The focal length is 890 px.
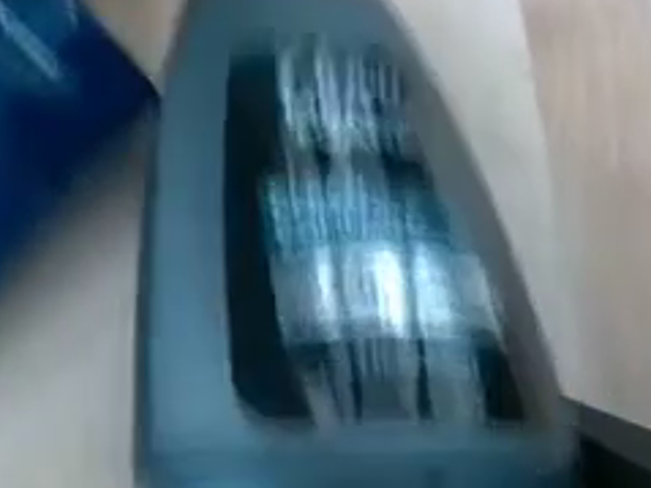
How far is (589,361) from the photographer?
12.7cm

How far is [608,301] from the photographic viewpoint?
0.13 m

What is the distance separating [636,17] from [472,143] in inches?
1.26

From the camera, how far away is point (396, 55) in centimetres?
10.8

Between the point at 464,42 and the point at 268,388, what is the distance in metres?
0.08

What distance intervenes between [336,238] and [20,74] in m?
0.05

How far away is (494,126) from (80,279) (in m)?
0.06

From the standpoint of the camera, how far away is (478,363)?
0.276ft

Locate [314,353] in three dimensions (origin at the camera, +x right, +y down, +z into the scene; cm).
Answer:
(-0.1, 1.0, 8.2)

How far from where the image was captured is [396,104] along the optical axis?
0.332 feet

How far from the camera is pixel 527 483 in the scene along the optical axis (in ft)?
0.26

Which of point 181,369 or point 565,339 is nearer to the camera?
point 181,369

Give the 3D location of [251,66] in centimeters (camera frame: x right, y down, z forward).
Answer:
(-0.9, -2.0, 10.2)

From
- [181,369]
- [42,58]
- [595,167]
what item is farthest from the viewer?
[595,167]

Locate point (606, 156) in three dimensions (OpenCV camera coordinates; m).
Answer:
(0.039, -0.012, 0.136)

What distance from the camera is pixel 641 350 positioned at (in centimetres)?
12.8

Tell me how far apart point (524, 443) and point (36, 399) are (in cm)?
6.9

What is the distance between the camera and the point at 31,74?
0.11m

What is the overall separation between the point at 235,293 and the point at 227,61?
1.24 inches

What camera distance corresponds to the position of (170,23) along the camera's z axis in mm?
138

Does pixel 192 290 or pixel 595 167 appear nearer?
pixel 192 290

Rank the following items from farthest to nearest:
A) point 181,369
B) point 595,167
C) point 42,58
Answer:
point 595,167 > point 42,58 > point 181,369

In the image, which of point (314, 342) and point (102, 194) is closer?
point (314, 342)
